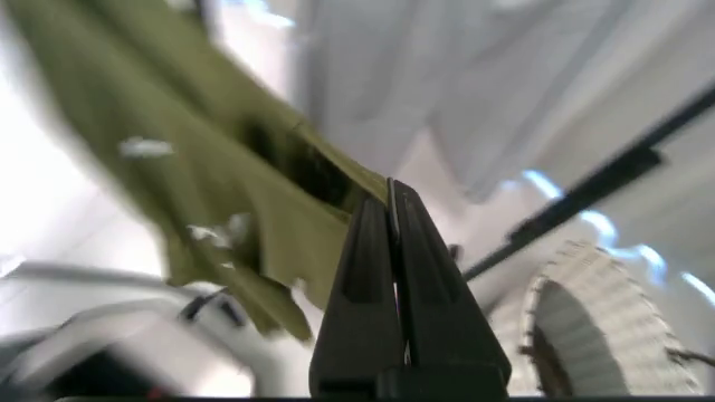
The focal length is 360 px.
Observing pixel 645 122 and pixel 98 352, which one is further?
pixel 645 122

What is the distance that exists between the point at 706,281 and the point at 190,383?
1.57 m

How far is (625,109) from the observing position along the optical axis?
3.184ft

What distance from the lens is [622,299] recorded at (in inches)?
27.57

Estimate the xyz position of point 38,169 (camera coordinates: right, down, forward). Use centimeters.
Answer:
(-91.1, -9.0, 102.9)

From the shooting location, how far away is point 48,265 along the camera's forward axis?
91.3 cm

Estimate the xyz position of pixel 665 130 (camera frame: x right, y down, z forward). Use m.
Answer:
(0.350, -0.079, 0.399)

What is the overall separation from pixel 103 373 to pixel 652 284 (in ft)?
5.20

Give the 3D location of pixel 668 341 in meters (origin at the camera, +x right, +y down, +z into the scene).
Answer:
(0.559, 0.250, 0.629)

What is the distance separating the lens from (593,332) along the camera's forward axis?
0.77 metres

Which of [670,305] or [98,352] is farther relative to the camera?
[670,305]

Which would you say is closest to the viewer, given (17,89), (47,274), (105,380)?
(105,380)

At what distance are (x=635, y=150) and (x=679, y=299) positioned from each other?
1186 mm

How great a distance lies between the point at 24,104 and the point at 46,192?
0.34 metres

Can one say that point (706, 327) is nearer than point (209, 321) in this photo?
No

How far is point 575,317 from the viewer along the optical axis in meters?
0.81

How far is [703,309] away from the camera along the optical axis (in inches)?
47.21

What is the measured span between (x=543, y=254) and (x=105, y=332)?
1.24 meters

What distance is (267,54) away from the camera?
1.42 m

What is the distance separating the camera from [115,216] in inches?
39.62

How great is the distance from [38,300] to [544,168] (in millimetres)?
1539

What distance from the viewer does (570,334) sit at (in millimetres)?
832

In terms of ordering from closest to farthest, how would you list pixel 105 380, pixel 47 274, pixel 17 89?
pixel 105 380 → pixel 47 274 → pixel 17 89
